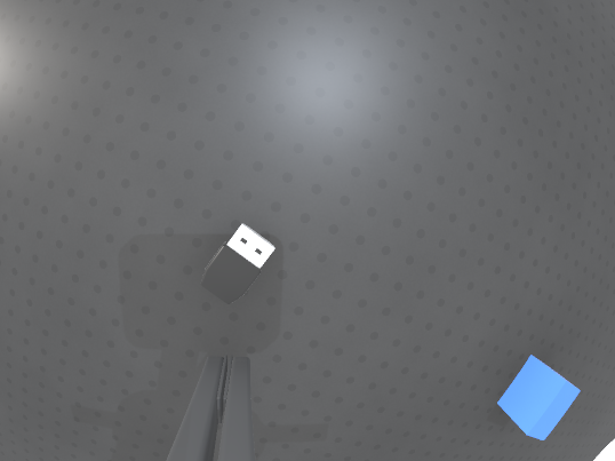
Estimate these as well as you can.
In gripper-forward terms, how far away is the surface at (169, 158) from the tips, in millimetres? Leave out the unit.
7
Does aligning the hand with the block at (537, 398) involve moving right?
yes
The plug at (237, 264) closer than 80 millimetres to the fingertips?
yes
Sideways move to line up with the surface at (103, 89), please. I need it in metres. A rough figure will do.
left by 0.05
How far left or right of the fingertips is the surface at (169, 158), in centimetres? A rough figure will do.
left by 2
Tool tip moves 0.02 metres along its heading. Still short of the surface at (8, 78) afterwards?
no
